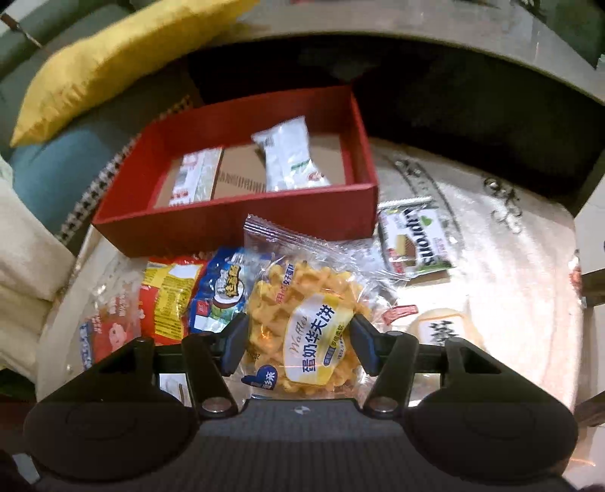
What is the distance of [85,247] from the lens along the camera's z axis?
311 mm

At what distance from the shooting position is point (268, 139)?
31.6 centimetres

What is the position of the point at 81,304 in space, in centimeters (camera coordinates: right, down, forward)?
(-28.2, 6.1, 27.6)

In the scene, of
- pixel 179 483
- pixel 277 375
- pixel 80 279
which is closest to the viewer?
pixel 179 483

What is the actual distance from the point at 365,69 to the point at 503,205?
0.215 meters

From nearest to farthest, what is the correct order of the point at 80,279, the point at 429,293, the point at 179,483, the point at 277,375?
the point at 179,483
the point at 277,375
the point at 429,293
the point at 80,279

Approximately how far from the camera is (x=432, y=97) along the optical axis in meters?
0.248

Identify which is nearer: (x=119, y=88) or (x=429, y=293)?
(x=429, y=293)

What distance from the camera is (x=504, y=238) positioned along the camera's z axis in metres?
0.232

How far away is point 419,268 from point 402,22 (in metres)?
0.267

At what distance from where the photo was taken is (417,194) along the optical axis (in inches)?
11.10

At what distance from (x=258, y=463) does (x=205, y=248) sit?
0.253m

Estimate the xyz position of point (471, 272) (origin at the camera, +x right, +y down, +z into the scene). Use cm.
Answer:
(15.3, 1.5, 22.2)

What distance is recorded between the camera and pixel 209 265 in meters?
0.255

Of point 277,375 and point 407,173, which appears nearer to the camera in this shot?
point 277,375

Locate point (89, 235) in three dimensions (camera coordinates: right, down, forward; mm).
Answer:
(-299, -29, 315)

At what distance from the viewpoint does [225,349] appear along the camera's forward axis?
101 millimetres

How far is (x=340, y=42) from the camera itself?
23.3 centimetres

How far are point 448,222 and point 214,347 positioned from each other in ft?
0.813

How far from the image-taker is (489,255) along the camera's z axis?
0.744 ft

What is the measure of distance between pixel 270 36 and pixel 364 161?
192 millimetres

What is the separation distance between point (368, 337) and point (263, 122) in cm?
32.0

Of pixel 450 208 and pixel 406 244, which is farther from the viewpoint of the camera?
pixel 450 208
